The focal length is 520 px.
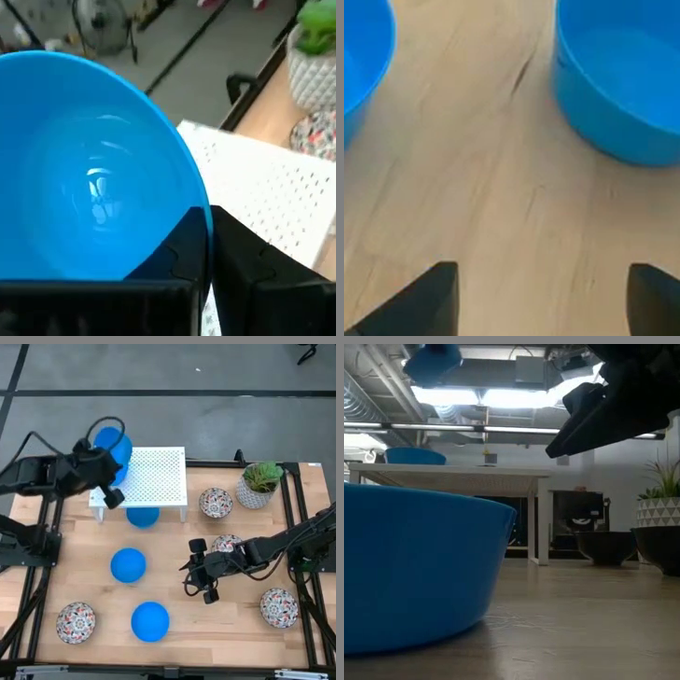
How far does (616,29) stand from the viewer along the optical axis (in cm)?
33.2

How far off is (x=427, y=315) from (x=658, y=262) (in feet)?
0.692

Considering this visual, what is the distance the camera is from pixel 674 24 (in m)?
0.327

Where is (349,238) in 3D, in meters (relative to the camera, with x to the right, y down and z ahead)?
(-0.073, 0.032, 0.229)

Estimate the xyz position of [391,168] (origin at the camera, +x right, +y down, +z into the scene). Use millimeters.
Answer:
(-60, 0, 258)

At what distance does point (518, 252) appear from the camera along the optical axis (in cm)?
24.8

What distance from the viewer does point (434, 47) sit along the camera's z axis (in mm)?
320

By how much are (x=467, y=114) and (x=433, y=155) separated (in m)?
0.036

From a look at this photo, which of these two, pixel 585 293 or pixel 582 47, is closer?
pixel 585 293

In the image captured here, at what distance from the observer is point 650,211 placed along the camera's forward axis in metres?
0.285

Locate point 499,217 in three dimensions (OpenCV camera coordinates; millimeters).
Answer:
(-7, 25, 257)

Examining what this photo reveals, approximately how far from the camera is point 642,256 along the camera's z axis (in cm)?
26.6

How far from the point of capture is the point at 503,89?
313 mm

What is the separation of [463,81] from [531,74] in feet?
0.143

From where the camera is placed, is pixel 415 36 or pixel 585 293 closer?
pixel 585 293

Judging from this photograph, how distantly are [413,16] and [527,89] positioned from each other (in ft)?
0.284

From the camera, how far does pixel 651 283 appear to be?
0.305ft

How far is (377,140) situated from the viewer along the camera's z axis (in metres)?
0.265

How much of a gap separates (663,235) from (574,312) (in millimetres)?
72

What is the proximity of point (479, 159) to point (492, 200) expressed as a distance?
0.026m
